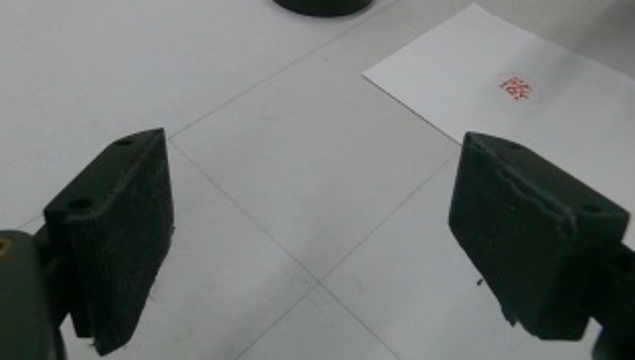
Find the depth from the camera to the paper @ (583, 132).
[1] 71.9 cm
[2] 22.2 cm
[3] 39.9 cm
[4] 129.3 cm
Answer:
2
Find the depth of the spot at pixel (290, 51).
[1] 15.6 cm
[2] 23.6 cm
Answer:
2
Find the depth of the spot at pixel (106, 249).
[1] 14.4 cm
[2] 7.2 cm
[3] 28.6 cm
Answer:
2
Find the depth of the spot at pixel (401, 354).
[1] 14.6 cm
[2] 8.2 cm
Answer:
1
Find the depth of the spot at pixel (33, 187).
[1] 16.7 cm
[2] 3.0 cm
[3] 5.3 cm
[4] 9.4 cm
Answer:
1
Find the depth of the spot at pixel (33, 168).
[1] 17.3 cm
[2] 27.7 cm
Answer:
1
